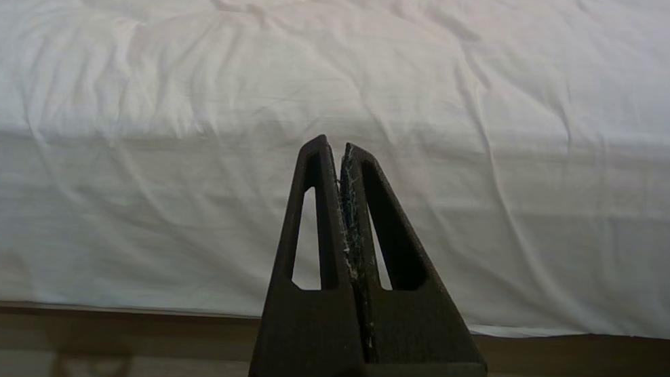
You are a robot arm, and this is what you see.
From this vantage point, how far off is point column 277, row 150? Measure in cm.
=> 34.1
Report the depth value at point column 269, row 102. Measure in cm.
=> 33.6
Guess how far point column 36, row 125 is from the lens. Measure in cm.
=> 34.0
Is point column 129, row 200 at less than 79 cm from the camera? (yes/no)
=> yes
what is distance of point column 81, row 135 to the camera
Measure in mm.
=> 340
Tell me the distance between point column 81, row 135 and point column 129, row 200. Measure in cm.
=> 6.6
